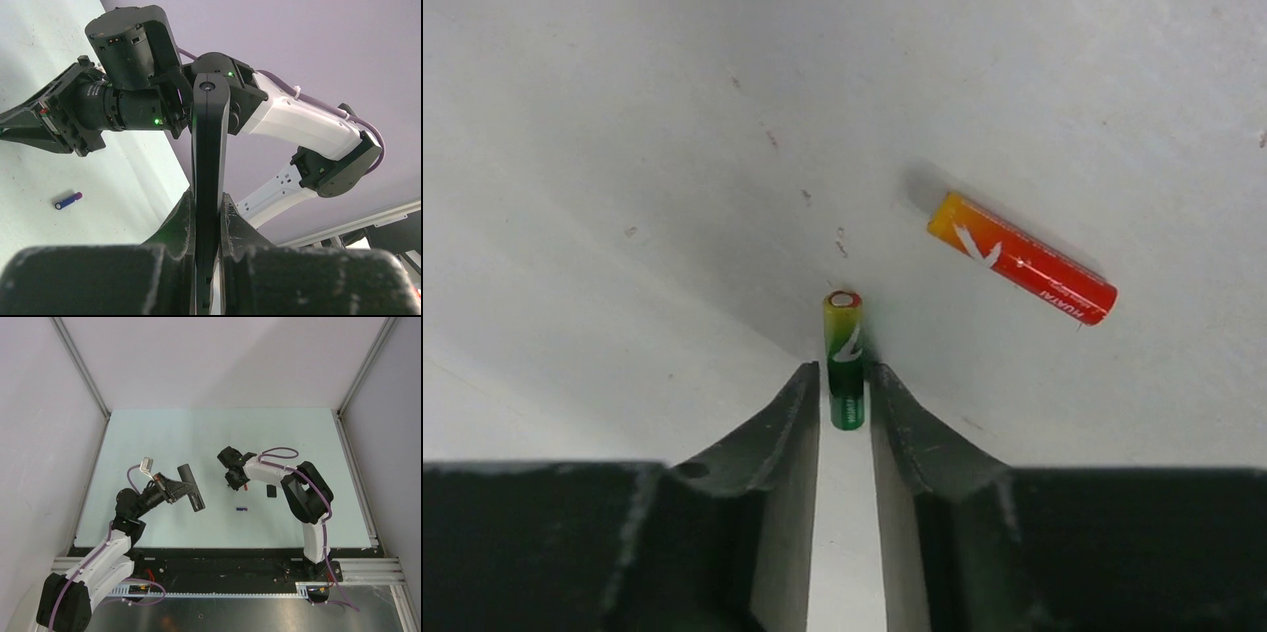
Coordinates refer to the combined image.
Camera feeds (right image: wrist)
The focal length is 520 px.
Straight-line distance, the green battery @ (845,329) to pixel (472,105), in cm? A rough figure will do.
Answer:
Roughly 12 cm.
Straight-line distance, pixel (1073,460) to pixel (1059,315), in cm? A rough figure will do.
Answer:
Roughly 5 cm.
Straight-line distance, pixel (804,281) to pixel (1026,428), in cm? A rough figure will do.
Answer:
Roughly 7 cm.
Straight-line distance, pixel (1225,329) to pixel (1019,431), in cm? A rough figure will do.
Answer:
Roughly 6 cm.
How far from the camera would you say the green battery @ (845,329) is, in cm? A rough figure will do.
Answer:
Roughly 14 cm.
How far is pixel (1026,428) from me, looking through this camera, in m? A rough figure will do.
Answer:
Roughly 0.14 m.
